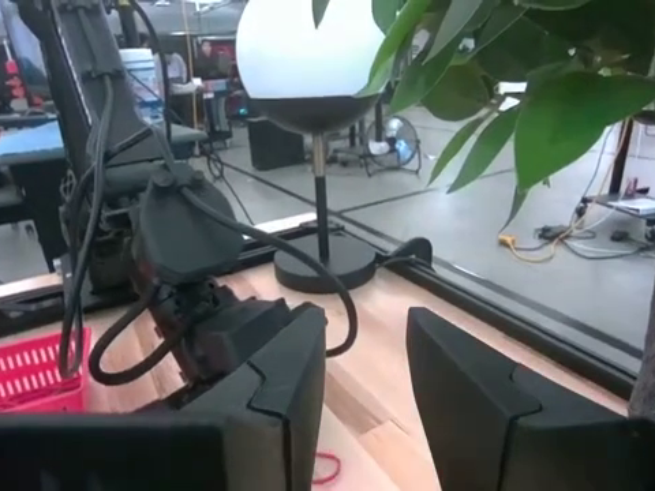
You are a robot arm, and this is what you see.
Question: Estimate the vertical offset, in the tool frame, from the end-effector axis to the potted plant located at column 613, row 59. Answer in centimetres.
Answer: Up 6.1 centimetres.

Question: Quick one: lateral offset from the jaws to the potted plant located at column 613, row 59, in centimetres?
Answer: Right 5.8 centimetres.

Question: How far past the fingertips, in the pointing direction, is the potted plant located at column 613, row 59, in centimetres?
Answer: About 1.9 centimetres.

